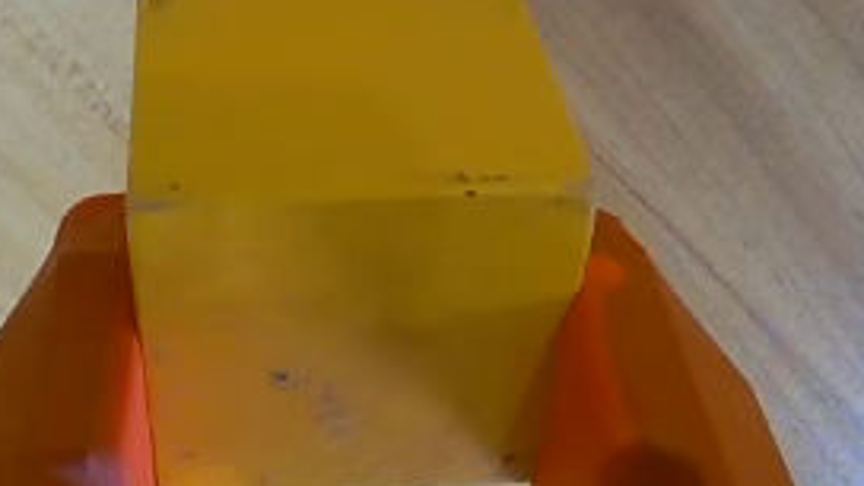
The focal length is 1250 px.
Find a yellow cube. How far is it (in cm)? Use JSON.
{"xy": [360, 163], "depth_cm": 11.3}
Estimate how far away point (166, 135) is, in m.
0.12
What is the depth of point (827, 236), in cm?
20.7
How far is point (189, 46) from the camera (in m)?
0.12
